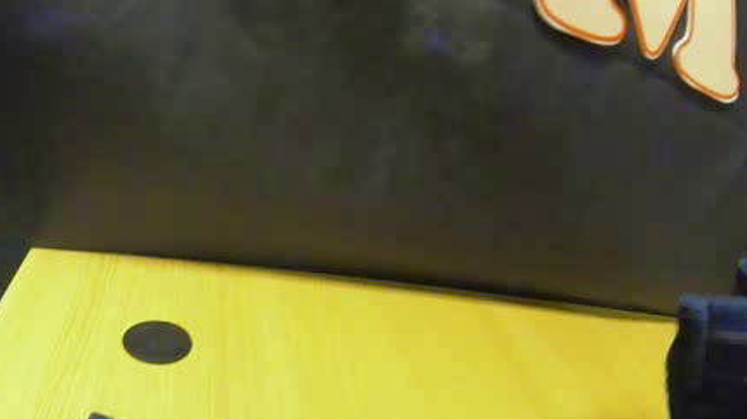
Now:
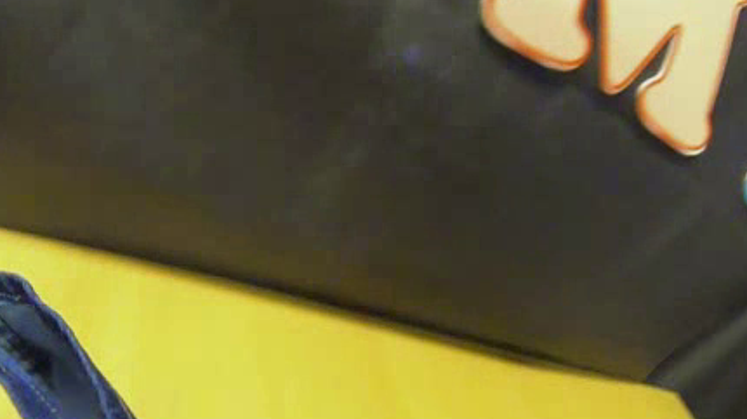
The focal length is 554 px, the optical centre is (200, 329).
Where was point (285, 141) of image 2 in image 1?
[391, 142]
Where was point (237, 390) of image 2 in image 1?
[390, 372]
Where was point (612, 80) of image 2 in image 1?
[650, 48]
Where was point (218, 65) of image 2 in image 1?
[323, 80]
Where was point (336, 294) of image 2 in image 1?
[451, 278]
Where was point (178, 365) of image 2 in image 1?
[334, 357]
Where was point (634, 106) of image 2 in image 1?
[673, 68]
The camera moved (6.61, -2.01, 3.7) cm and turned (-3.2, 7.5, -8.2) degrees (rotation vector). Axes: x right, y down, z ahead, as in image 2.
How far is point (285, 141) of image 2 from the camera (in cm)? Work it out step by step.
In image 1: (391, 142)
Lens distortion: too large to triangulate
Depth by eye ~ 39.7 cm
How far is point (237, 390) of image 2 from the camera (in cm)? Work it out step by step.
In image 1: (390, 372)
Lens distortion: too large to triangulate
Depth by eye ~ 42.5 cm
